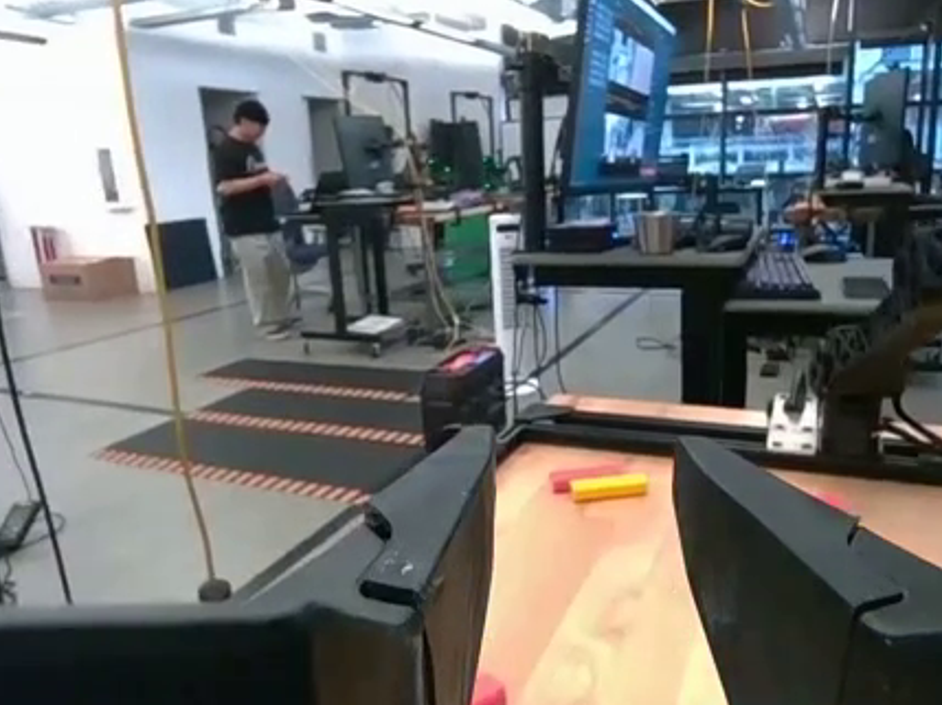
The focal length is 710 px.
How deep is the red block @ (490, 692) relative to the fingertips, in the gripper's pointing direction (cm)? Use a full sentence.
The forward offset of the red block @ (490, 692) from the gripper's fingertips along the gripper's pointing direction is 24.1 centimeters.
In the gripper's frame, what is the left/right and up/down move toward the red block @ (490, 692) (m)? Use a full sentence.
To line the gripper up with the red block @ (490, 692) in its own frame, it should move 0.040 meters left and 0.296 meters down.
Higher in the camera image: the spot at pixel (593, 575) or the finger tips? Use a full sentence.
In the camera image, the finger tips appear higher than the spot at pixel (593, 575).
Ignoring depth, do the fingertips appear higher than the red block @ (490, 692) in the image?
Yes.
